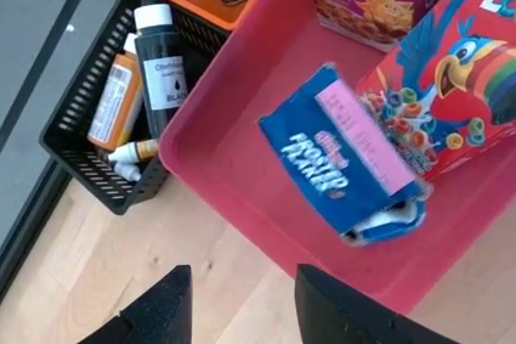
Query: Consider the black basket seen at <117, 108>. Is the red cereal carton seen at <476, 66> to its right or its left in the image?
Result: right
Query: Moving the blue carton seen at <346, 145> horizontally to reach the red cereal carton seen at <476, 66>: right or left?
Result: right
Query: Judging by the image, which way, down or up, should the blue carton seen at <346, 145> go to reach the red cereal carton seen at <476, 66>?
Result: up
